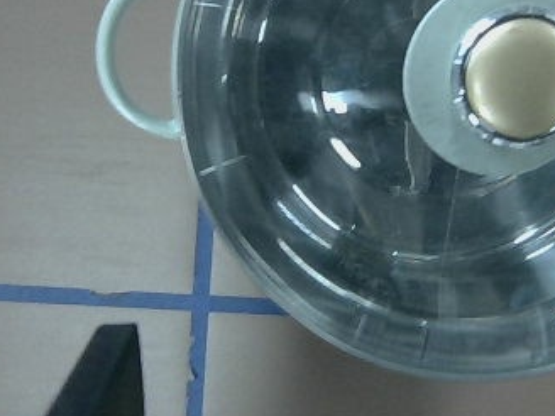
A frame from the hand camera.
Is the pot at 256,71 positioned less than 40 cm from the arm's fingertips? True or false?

true

